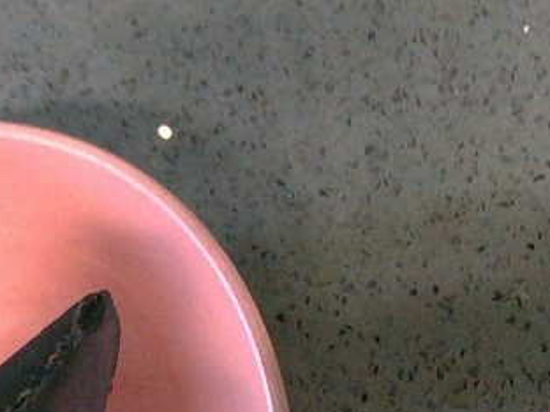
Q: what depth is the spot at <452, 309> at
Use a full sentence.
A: The spot at <452, 309> lies at roughly 7.0 in from the camera.
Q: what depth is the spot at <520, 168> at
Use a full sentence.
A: The spot at <520, 168> lies at roughly 7.4 in from the camera.
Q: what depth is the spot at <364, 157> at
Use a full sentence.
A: The spot at <364, 157> lies at roughly 7.7 in from the camera.
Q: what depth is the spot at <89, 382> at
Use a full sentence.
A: The spot at <89, 382> lies at roughly 3.7 in from the camera.
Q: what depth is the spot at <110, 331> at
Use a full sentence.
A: The spot at <110, 331> lies at roughly 4.0 in from the camera.
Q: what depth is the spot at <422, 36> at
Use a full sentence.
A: The spot at <422, 36> lies at roughly 8.2 in from the camera.
